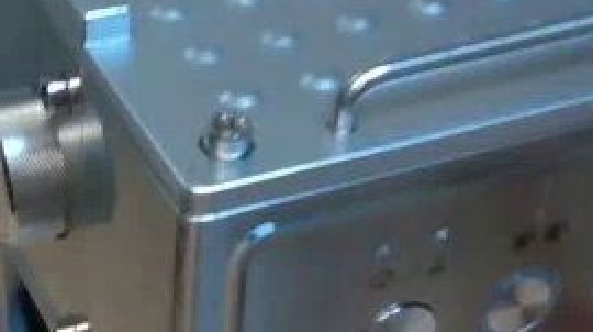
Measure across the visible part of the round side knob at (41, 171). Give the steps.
Physical size ≈ 3.6 cm
Endpoints: (25, 90), (54, 237)
Size in pixels = √((54 − 25)² + (237 − 90)²) = 150 px
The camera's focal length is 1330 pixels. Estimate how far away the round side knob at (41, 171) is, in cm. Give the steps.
Distance = focal length × physical size / size in pixels = 1330 × 3.6 / 150 = 31.9 cm
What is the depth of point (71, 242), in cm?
32.1
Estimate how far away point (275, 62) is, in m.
0.265
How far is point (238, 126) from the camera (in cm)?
24.5
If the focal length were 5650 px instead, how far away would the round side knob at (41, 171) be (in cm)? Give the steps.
Distance = focal length × physical size / size in pixels = 5650 × 3.6 / 150 = 135.6 cm
